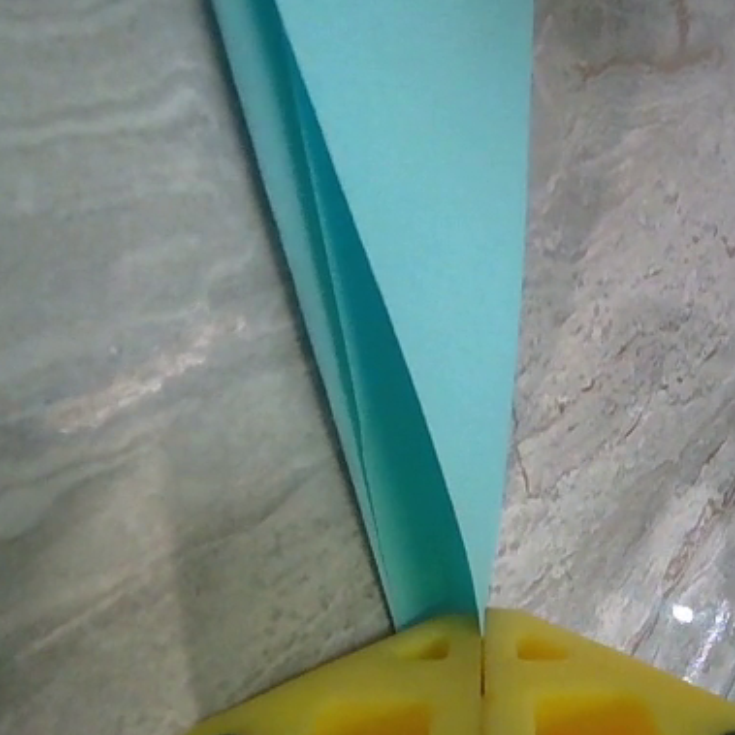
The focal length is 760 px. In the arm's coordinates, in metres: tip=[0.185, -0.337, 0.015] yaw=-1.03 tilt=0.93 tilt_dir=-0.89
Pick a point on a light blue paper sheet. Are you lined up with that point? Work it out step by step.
Light blue paper sheet: pixel (375, 20)
Going straight down, the gripper lands at: (443, 639)
Gap right in the picture ≈ -0.012 m
Gap up in the picture ≈ 0.070 m
Picture right, in the arm's axes = (cos(yaw), sin(yaw)) = (cos(-1.03), sin(-1.03)) = (0.515, -0.857)
Picture up, in the arm's axes = (-sin(yaw), cos(yaw)) = (0.857, 0.515)
Move = gap right × picture right + gap up × picture up = -0.012 × (0.515, -0.857) + 0.070 × (0.857, 0.515) = (0.054, 0.046) m
New position = tip + move = (0.185, -0.337) + (0.054, 0.046) = (0.239, -0.291) m
Length of the move = √(0.054² + 0.046²) = 0.071 m
Lined up (within 0.02 m)? 0.071 ≥ 0.02, so no
